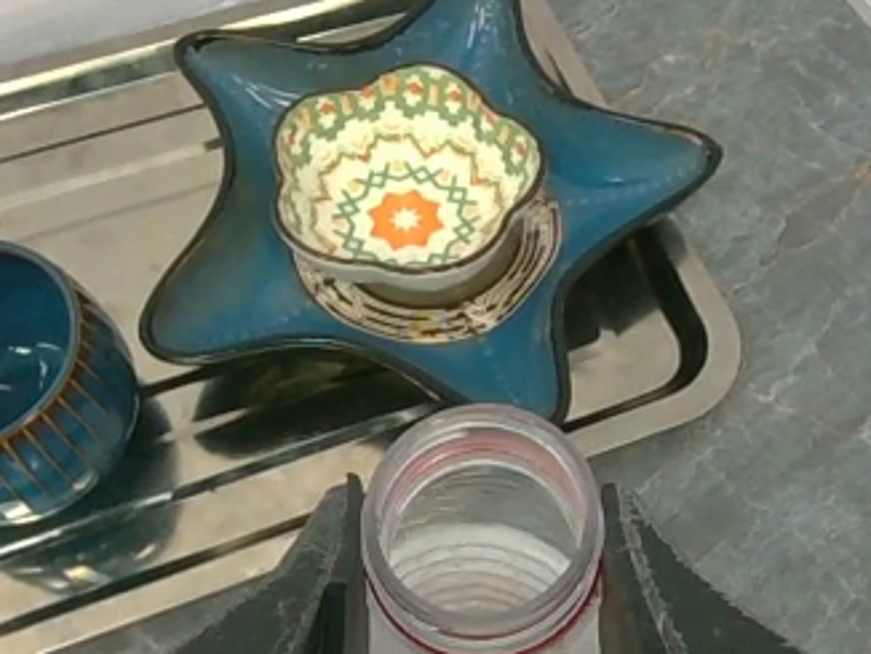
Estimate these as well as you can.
From the gripper's fingertips, which is farther away: the silver metal tray @ 81,156 or the blue star-shaped dish @ 231,300?
Options: the blue star-shaped dish | the silver metal tray
the silver metal tray
Hey, if someone wanted to slide the patterned bowl @ 410,182 so it lines up with the gripper, would they push it right or left in the photo?
Options: right | left
right
vertically in the picture, does the blue star-shaped dish @ 231,300 go down or up to reach the patterned bowl @ 410,182?
Options: down | up
up
